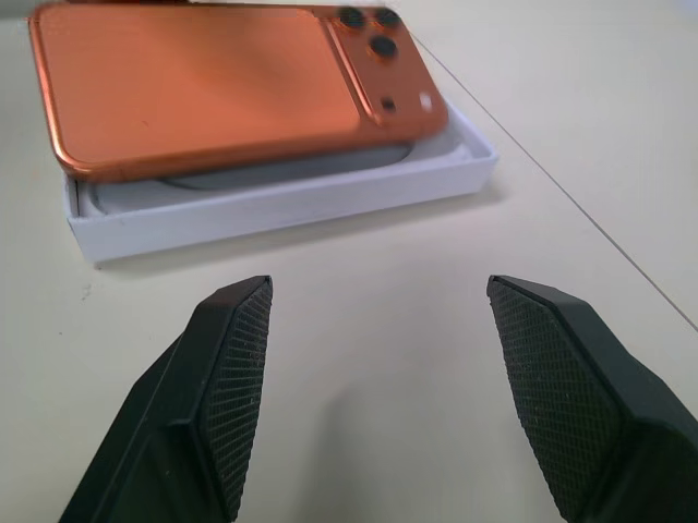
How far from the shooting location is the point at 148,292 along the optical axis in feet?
0.508

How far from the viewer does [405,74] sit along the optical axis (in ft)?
0.673

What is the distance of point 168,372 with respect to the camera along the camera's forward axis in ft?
0.209

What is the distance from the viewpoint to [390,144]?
0.197 m

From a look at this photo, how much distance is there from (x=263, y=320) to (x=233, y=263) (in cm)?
8.0

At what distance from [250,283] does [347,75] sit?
13.8cm

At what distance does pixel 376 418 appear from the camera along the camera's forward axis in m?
0.125

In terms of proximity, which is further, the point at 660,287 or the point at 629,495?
the point at 660,287

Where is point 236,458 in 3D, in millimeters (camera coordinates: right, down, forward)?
(-18, 32, 70)

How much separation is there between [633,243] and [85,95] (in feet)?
0.833

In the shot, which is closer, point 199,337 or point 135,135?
point 199,337

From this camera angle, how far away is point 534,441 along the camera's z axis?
7.9 cm

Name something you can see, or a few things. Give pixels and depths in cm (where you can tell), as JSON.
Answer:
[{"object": "white box", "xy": [285, 203], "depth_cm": 17.3}, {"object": "phone", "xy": [218, 94]}]

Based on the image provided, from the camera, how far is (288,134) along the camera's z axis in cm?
17.1

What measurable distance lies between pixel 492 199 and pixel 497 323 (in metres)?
0.132

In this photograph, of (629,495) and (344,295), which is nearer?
(629,495)

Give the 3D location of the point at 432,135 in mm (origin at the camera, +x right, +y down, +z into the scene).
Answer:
(42, -59, 203)

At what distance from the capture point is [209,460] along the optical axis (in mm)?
61
